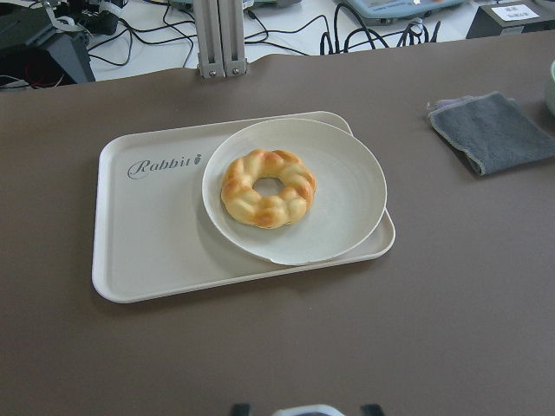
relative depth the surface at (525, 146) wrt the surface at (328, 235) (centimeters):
8
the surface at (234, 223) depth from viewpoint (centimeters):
43
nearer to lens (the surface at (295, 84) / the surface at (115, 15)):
surface at (295, 84)
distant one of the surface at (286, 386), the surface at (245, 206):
surface at (245, 206)
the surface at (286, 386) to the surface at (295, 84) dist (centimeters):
41
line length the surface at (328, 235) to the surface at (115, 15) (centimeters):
67
